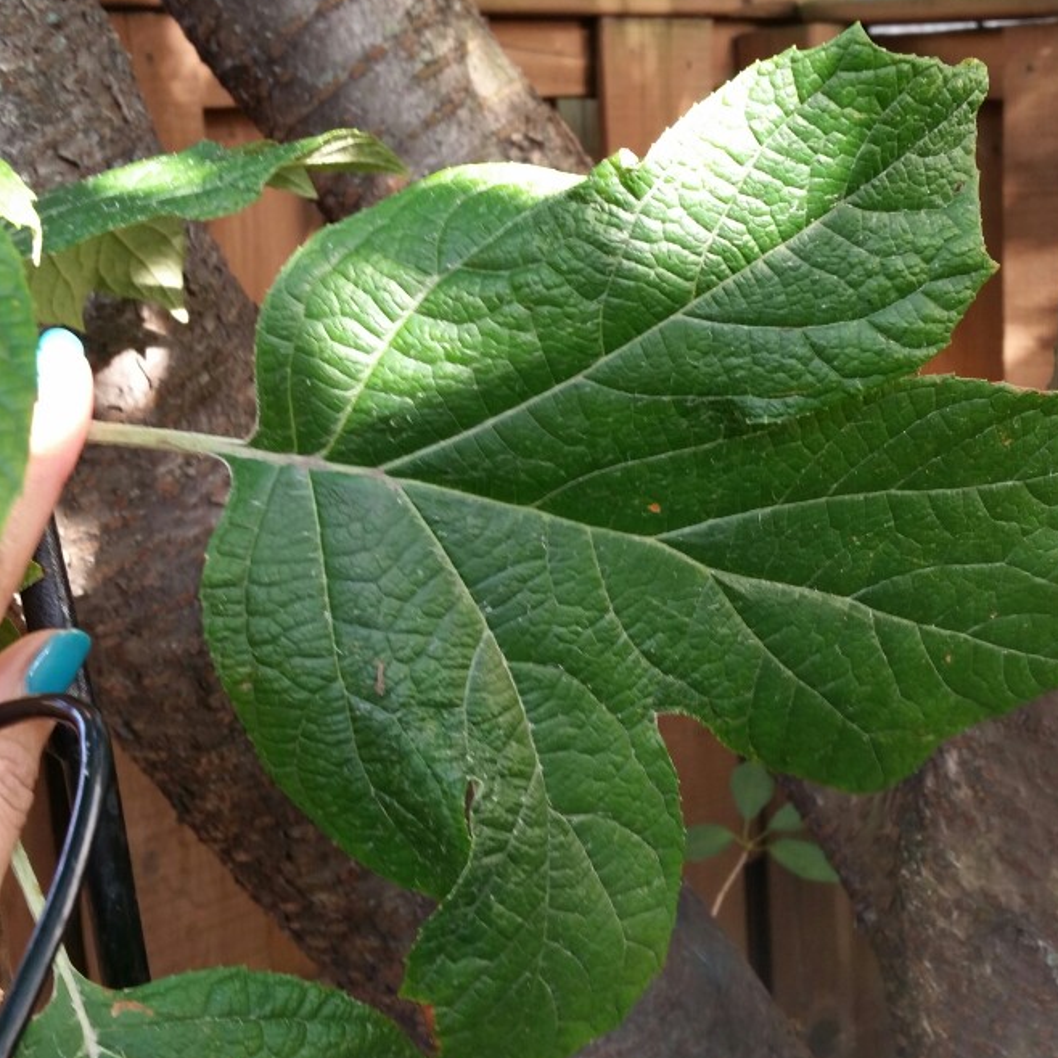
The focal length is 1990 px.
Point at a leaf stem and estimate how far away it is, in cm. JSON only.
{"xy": [163, 439], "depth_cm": 42.6}
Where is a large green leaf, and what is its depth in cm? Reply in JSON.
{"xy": [637, 521], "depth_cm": 43.5}
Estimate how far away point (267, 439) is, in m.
0.44
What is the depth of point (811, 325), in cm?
41.2
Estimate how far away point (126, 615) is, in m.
0.55
